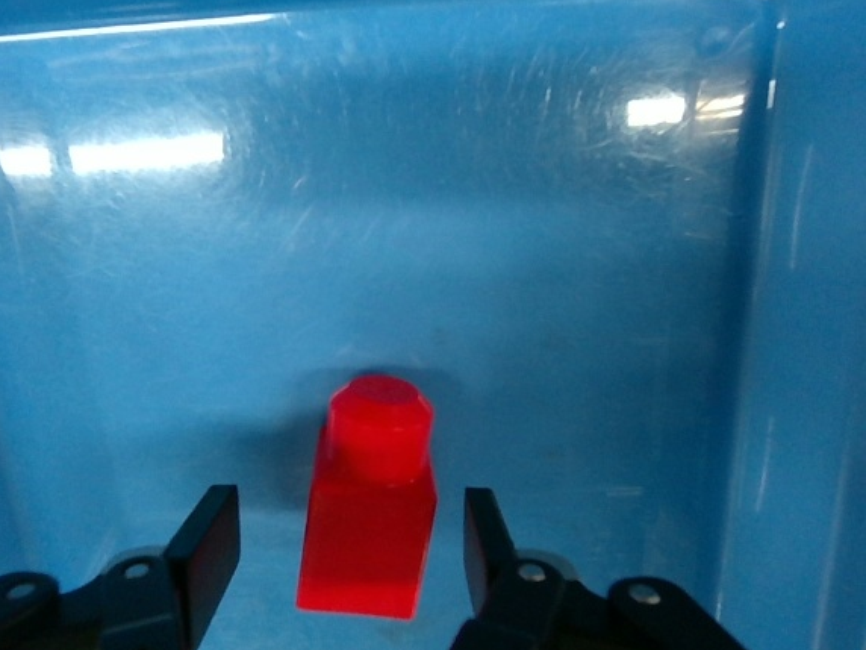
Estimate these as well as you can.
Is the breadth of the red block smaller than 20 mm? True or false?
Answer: False
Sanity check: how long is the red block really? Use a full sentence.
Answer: Measured along its longest side, the red block is about 62 mm.
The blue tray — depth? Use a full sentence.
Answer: The distance between the lens and the blue tray is 159 mm.
